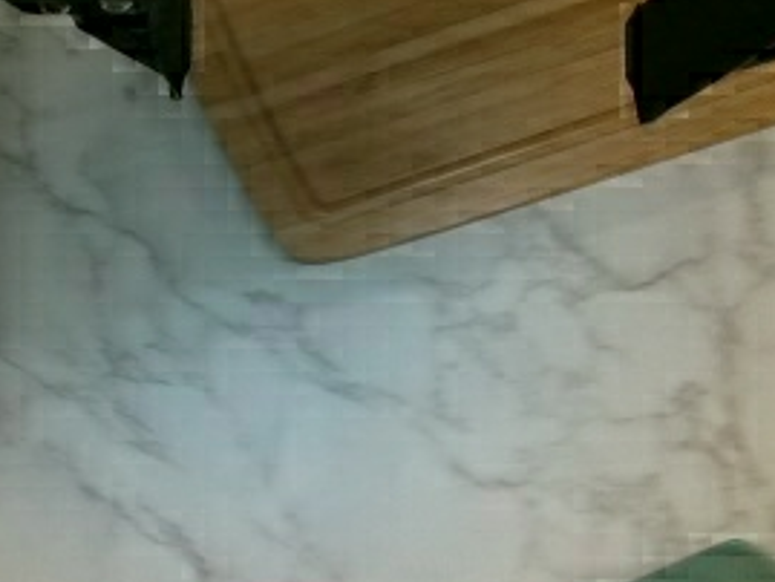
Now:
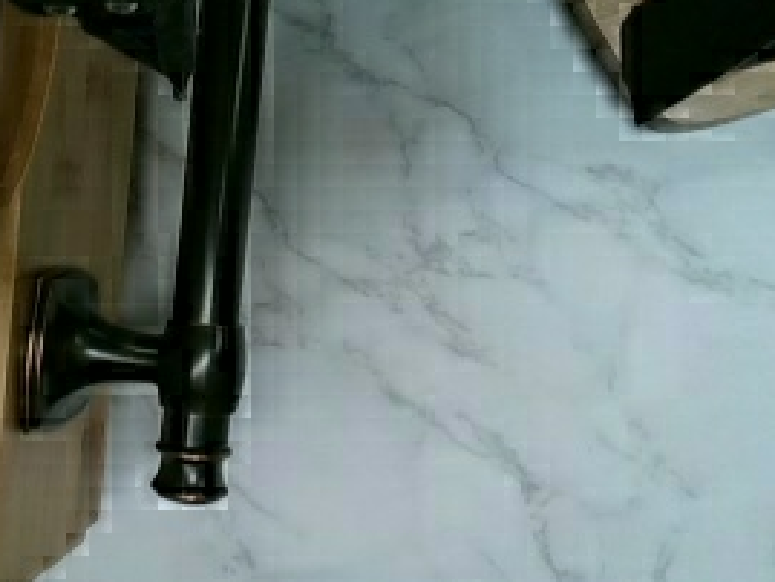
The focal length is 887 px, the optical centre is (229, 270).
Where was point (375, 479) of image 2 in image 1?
[69, 568]
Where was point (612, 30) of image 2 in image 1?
[253, 177]
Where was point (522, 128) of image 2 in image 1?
[194, 254]
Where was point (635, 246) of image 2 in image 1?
[285, 357]
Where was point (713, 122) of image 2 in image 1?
[338, 255]
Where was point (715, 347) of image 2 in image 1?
[350, 445]
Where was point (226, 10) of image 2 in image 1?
out of view
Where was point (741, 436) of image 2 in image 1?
[372, 524]
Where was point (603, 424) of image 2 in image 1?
[261, 515]
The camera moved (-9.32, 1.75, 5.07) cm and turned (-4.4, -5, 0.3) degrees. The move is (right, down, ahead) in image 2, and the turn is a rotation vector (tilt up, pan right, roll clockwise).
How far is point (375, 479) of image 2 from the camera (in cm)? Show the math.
Match in image 1: (69, 568)
Lens distortion: small
With the camera's turn undone = (69, 568) rotated by (4.4, 5, -0.3) degrees = (152, 492)
Parallax in x = 152 - 375 = -223 px
Pixels from centre = 152 - 229 = -77 px
Depth = (focal length × move right - pixels from centre × move ahead) / parallax = (887 × (-9.32) - (-77) × 5.07) / (-223) = (-8266.84 - (-390.39)) / (-223) = -7876.45 / (-223) = 35.3 cm
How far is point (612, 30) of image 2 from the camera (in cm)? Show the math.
Match in image 1: (253, 177)
Lens distortion: small
With the camera's turn undone = (253, 177) rotated by (4.4, 5, -0.3) degrees = (331, 106)
Parallax in x = 331 - 612 = -281 px
Pixels from centre = 331 - 229 = 102 px
Depth = (focal length × move right - pixels from centre × move ahead) / parallax = (887 × (-9.32) - 102 × 5.07) / (-281) = (-8266.84 - 517.14) / (-281) = -8783.98 / (-281) = 31.3 cm
